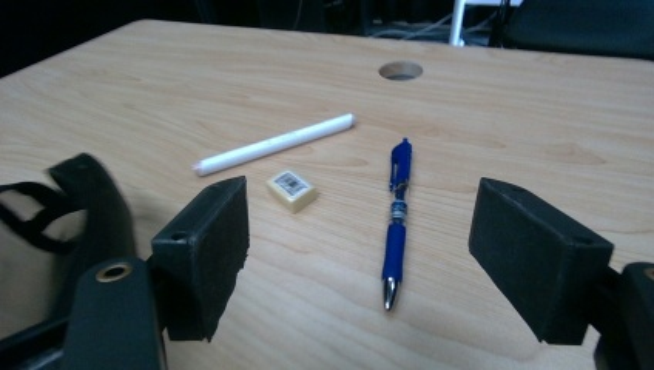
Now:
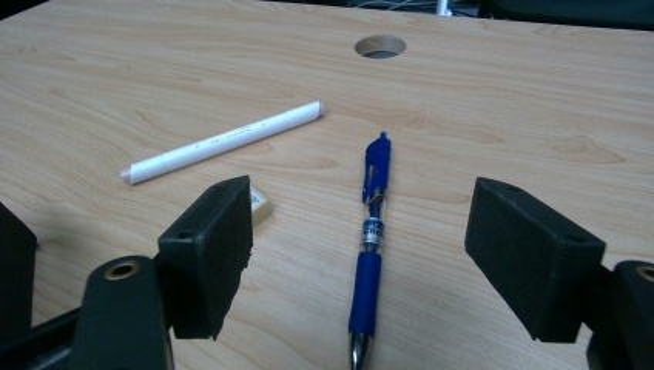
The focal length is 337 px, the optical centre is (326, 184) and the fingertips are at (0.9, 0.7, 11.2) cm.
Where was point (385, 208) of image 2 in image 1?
[408, 195]
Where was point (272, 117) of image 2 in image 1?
[311, 126]
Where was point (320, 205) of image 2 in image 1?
[354, 193]
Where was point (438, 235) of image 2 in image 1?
[451, 215]
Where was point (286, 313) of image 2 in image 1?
[332, 269]
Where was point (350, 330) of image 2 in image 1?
[383, 278]
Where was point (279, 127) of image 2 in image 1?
[318, 134]
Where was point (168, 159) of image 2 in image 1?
[228, 158]
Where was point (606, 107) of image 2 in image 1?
[593, 120]
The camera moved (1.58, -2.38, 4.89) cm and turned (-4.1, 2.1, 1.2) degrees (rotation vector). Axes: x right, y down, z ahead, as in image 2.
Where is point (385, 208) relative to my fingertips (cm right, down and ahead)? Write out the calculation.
In image 1: (408, 195)
Lens distortion: small
Without the rotation = (408, 195) rotated by (4.1, -2.1, -1.2) degrees = (395, 169)
Shift in y = 169 - 208 = -39 px
Pixels from centre = 169 - 184 = -15 px
Depth = (focal length × move down - pixels from centre × move ahead) / shift = (337 × (-2.38) - (-15) × 4.89) / (-39) = (-802.06 - (-73.35)) / (-39) = -728.71 / (-39) = 18.7 cm
Right of the camera = (x - centre x) × depth / focal length = (385 - 326) × 18.7 / 337 = 3.3 cm
Down from the camera = (y - centre y) × depth / focal length = (208 - 184) × 18.7 / 337 = 1.3 cm
From the fingertips = (right, down, depth) - fingertips = (3.3, 1.3, 18.7) - (0.9, 0.7, 11.2) = (2.4, 0.6, 7.5) cm
Between the fingers? no
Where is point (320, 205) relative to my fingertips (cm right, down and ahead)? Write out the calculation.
In image 1: (354, 193)
Lens distortion: small
Without the rotation = (354, 193) rotated by (4.1, -2.1, -1.2) degrees = (342, 168)
Shift in y = 168 - 205 = -37 px
Pixels from centre = 168 - 184 = -16 px
Depth = (focal length × move down - pixels from centre × move ahead) / shift = (337 × (-2.38) - (-16) × 4.89) / (-37) = (-802.06 - (-78.24)) / (-37) = -723.82 / (-37) = 19.6 cm
Right of the camera = (x - centre x) × depth / focal length = (320 - 326) × 19.6 / 337 = -0.3 cm
Down from the camera = (y - centre y) × depth / focal length = (205 - 184) × 19.6 / 337 = 1.2 cm
From the fingertips = (right, down, depth) - fingertips = (-0.3, 1.2, 19.6) - (0.9, 0.7, 11.2) = (-1.2, 0.5, 8.4) cm
Between the fingers? no
